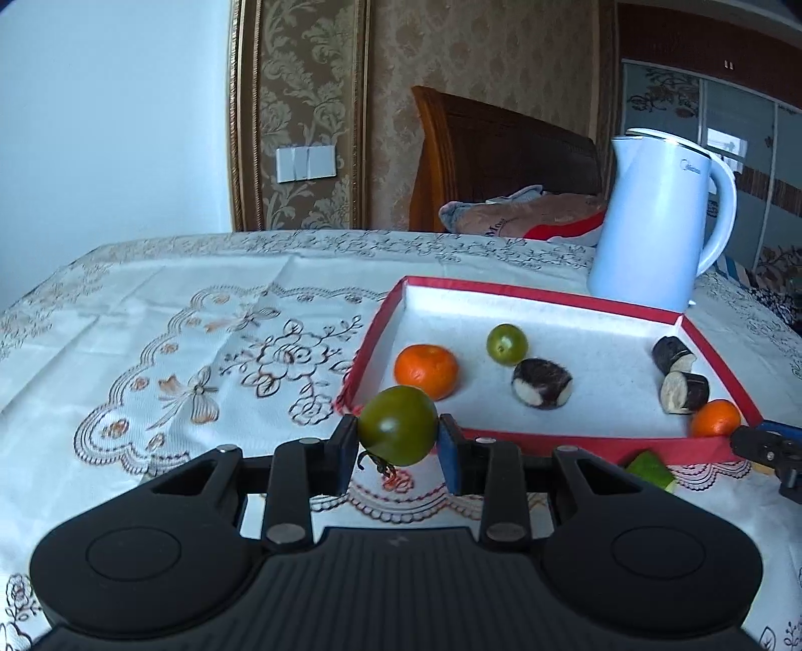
So how far is the green fruit at column 396, row 428 from the red-rimmed tray at column 602, row 340? Use millimetres. Just the number.
279
How about the green fruit at column 396, row 428, does it exceed 14 millimeters across?
Yes
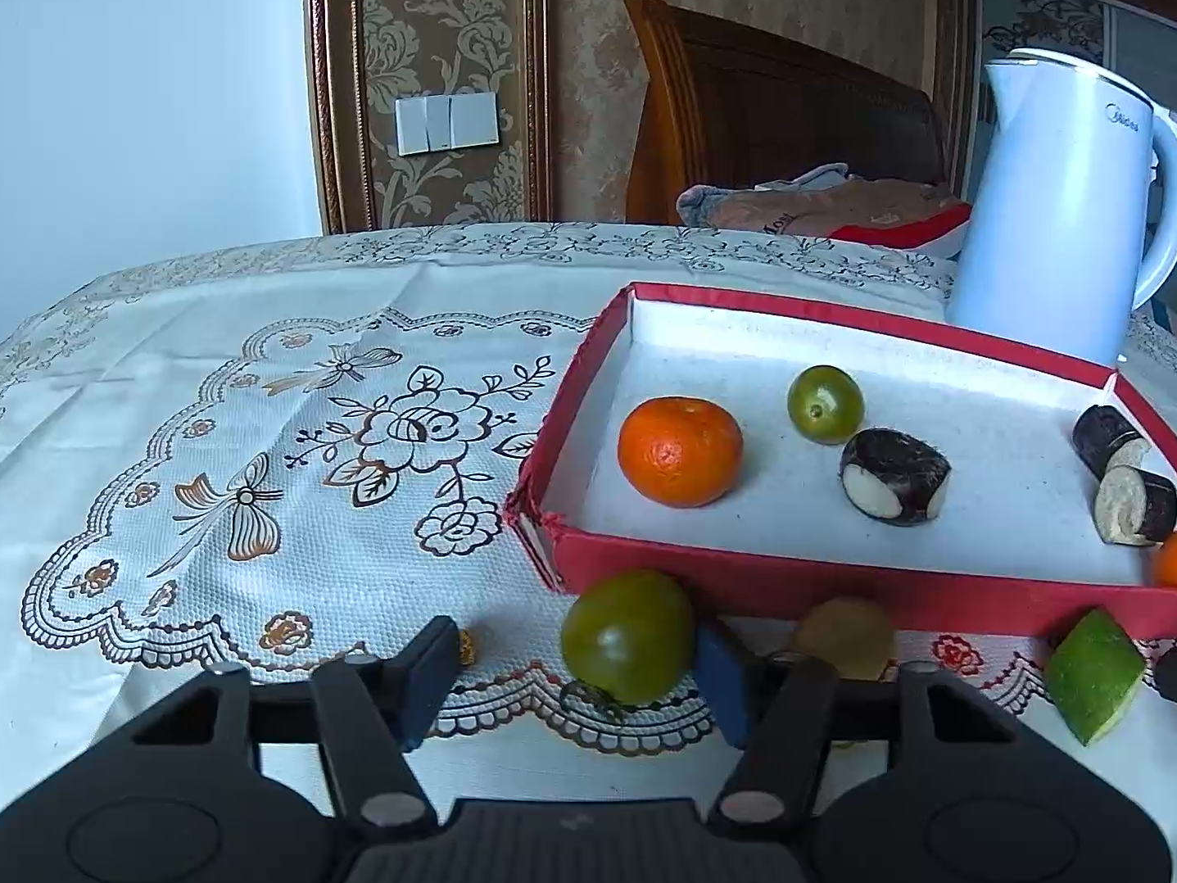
So how far is the green fruit at column 628, row 633 from the orange at column 678, row 445? Use millimetres. Just the number.
78
How about the orange at column 678, row 445, does it exceed 23 millimeters across?
Yes
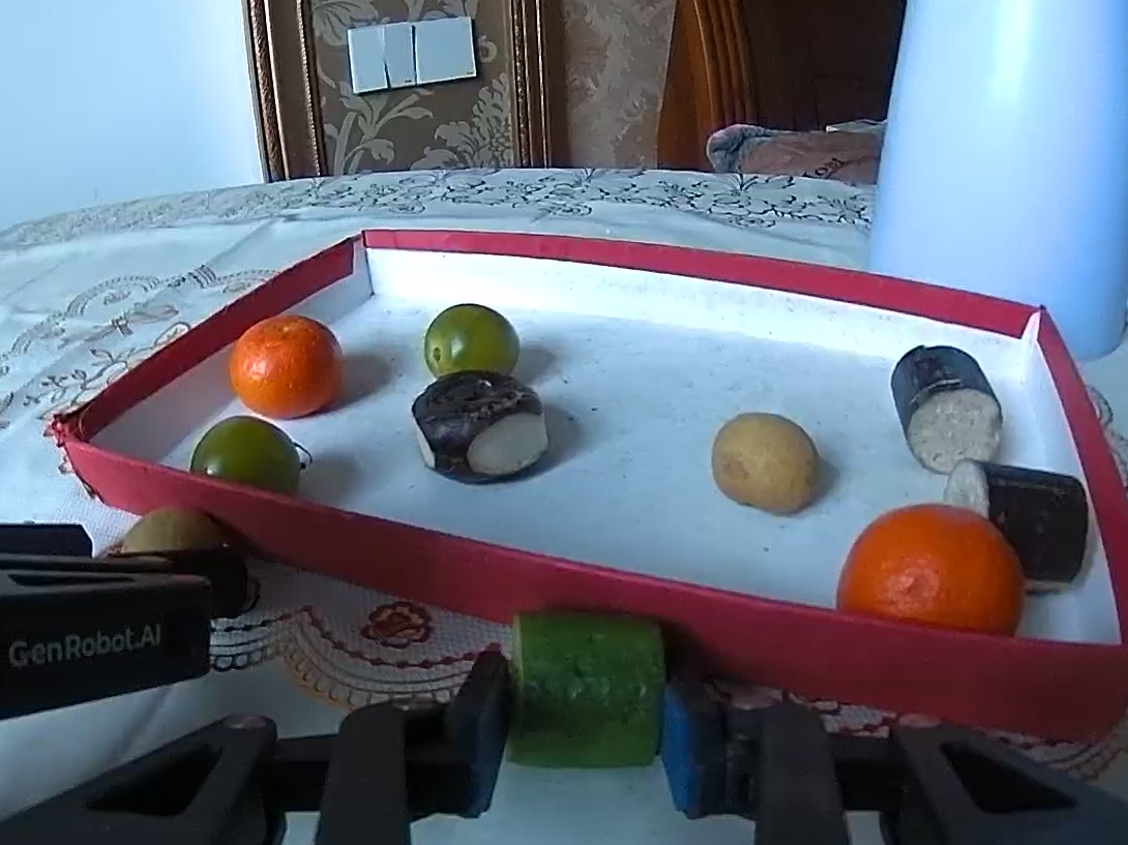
So how far is the white kettle at column 1020, row 152 from the tan round fruit at column 762, row 456? Use millimetres. Just the number.
216
How about the tan round fruit at column 762, row 456, does it exceed 10 millimeters across?
Yes
